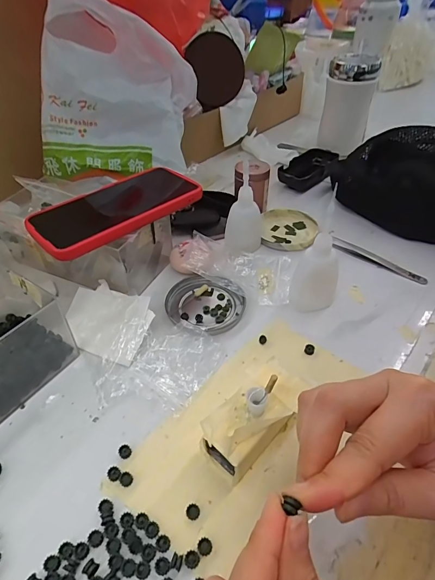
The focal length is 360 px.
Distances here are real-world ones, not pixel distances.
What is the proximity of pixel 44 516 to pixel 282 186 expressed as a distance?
483 mm

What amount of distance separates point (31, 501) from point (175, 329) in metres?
0.16

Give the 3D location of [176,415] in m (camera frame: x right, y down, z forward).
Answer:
(-0.032, 0.099, 0.279)

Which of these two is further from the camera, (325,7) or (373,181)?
(325,7)

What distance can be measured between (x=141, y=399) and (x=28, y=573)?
0.12m

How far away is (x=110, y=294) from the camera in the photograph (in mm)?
361

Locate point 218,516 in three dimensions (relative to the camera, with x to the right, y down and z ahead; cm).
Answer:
(0.1, 14.6, 23.0)

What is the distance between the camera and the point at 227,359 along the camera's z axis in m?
0.32

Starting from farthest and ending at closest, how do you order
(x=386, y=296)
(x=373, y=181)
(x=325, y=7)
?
(x=325, y=7)
(x=373, y=181)
(x=386, y=296)

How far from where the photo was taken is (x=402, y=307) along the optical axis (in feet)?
1.18

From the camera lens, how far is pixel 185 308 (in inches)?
14.35

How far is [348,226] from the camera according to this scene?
0.47 metres

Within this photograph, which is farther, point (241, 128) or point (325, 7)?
point (325, 7)

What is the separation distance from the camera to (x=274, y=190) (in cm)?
55.3

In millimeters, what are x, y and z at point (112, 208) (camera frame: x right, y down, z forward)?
(-177, -139, 604)

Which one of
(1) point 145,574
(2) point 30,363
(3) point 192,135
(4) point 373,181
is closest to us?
(1) point 145,574

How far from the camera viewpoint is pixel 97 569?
8.24 inches

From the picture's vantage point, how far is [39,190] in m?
0.41

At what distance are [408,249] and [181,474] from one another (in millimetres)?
358

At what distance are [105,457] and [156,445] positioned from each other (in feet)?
0.12

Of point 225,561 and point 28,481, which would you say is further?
point 28,481

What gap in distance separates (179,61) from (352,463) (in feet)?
1.66

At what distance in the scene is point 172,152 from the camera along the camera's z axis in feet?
1.62
